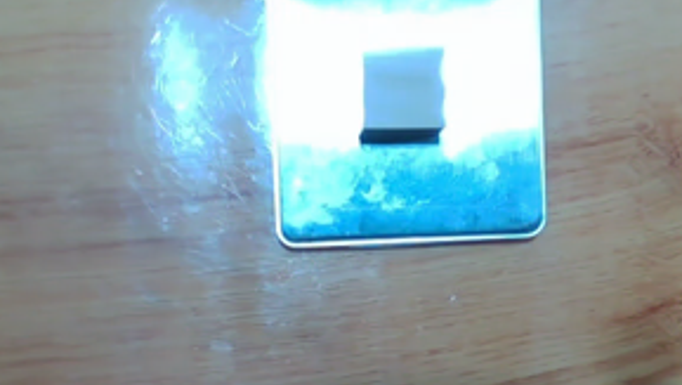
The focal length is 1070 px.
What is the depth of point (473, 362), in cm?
42.6
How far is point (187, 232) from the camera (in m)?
0.426
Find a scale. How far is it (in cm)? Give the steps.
Pixel: (402, 48)
Edges: (262, 80), (541, 75)
Apparent size = √((541 - 262)² + (80 - 75)²) = 279 px
Physical size ≈ 10.7 cm
Depth = focal length × physical size / apparent size = 1070 × 10.7 / 279 = 41.0 cm
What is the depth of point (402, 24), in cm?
41.0
